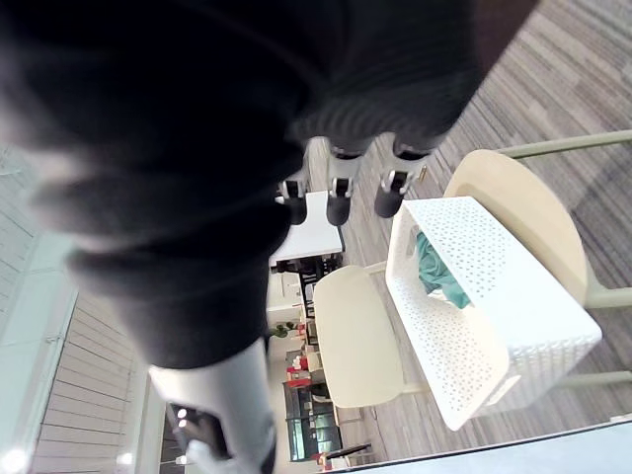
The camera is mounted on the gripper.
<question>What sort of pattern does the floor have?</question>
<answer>The floor has a streaky, wood-grain plank pattern in greyish brown.</answer>
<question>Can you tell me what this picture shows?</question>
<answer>A black and white robotic hand hangs in front of a white perforated basket with green fabric inside, with cream chairs, a wood-look floor and a large room behind, all seen at a tilted angle.</answer>
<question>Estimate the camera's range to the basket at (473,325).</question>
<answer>628mm</answer>
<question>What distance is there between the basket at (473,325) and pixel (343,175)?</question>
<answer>617mm</answer>
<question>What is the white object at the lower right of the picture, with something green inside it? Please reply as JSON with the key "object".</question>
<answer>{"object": "basket"}</answer>
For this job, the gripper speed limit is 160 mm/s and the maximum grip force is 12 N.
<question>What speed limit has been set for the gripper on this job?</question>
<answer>The gripper speed limit is 160 mm/s.</answer>
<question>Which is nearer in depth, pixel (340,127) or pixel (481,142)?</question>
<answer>pixel (340,127)</answer>
